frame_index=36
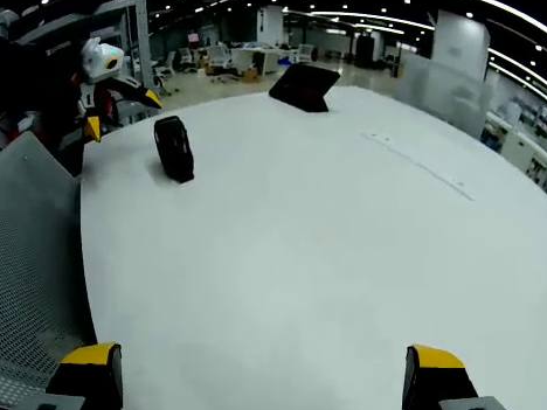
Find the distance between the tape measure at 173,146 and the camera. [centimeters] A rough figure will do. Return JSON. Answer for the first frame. {"answer_cm": 35}
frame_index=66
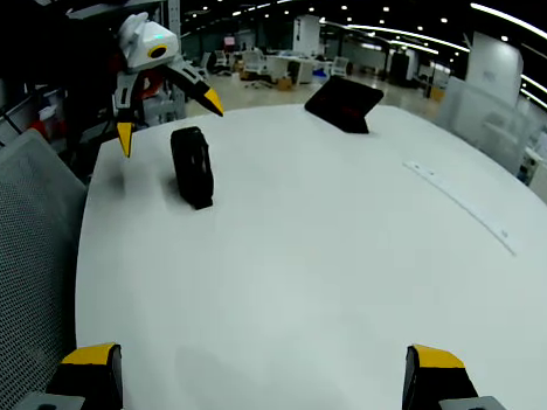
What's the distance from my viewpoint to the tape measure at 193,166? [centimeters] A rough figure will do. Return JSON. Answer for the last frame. {"answer_cm": 30}
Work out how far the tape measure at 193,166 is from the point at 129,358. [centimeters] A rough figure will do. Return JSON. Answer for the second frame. {"answer_cm": 23}
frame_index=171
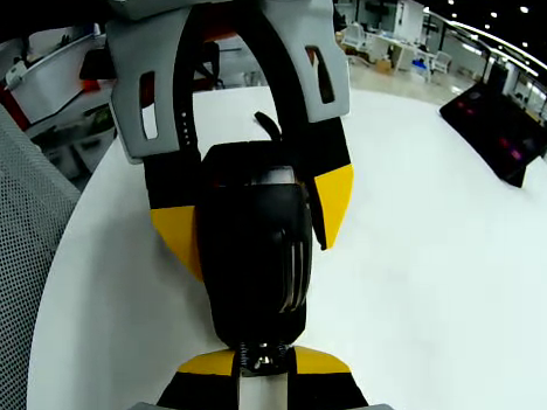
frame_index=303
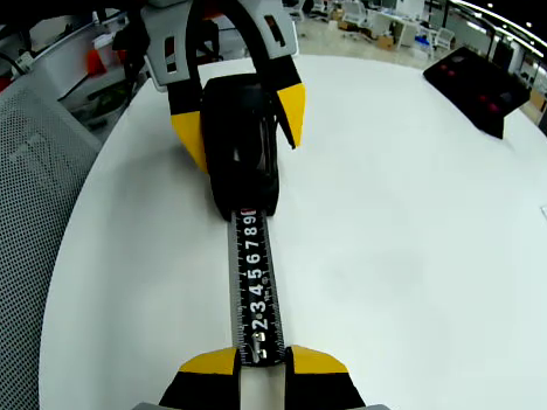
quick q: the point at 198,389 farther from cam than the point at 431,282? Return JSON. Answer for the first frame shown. {"answer": false}
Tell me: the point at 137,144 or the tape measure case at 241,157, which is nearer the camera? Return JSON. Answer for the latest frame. {"answer": "tape measure case at 241,157"}
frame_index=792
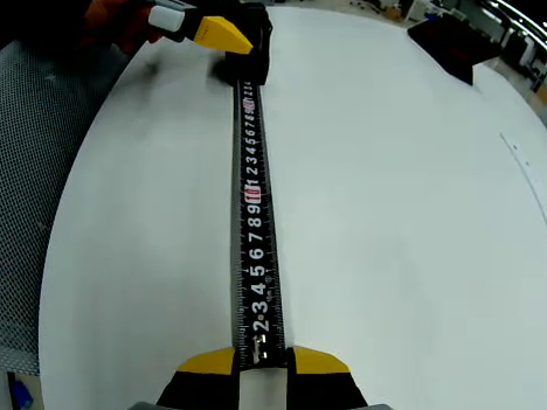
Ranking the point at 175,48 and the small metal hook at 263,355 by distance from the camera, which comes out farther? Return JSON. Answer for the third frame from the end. {"answer": "small metal hook at 263,355"}
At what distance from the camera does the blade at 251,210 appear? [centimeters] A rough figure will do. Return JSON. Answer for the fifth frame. {"answer_cm": 15}
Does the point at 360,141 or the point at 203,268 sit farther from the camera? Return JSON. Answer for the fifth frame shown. {"answer": "point at 360,141"}
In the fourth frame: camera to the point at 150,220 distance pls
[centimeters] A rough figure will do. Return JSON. {"answer_cm": 17}
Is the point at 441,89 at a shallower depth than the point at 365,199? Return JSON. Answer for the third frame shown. {"answer": false}
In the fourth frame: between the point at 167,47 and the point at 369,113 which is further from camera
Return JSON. {"answer": "point at 369,113"}
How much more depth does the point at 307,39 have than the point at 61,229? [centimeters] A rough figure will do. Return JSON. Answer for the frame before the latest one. {"answer_cm": 277}
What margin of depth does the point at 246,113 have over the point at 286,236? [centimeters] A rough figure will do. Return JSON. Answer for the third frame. {"answer_cm": 26}
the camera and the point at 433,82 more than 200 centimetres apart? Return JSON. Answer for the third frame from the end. {"answer": true}
